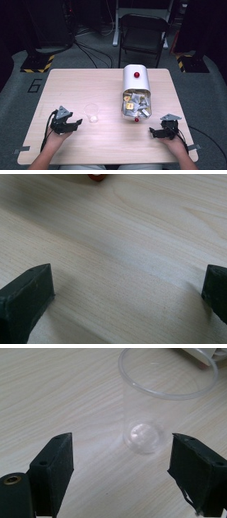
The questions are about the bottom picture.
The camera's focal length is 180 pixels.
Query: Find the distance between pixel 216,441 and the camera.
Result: Approximately 206 mm
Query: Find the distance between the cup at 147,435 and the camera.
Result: Approximately 175 mm
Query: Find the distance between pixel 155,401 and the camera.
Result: Approximately 129 mm
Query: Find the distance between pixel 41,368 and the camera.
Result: Approximately 278 mm
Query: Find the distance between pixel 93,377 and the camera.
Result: Approximately 266 mm
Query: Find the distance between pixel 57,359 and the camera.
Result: Approximately 293 mm
